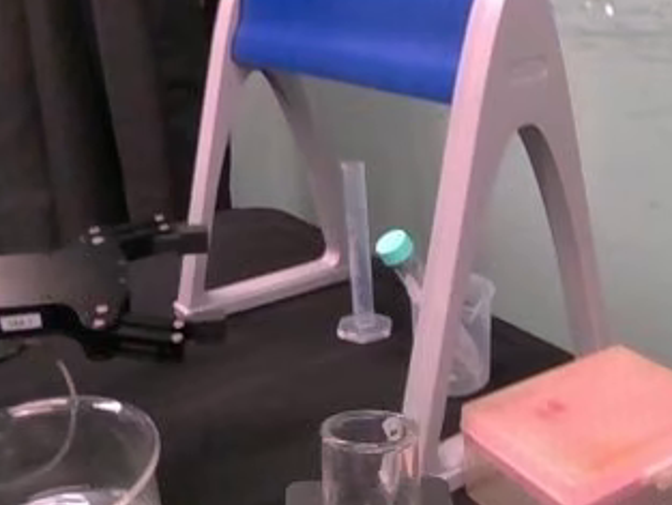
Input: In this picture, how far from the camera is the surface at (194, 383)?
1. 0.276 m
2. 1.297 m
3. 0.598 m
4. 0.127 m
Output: 3.
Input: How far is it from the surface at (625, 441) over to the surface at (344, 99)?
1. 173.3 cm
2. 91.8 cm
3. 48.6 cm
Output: 2.
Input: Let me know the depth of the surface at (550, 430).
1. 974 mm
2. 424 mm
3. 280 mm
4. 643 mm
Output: 2.
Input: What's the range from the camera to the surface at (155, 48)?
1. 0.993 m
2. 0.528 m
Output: 1.
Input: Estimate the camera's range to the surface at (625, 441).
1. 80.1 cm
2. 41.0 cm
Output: 2.
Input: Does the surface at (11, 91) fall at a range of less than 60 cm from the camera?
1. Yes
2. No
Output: 2.
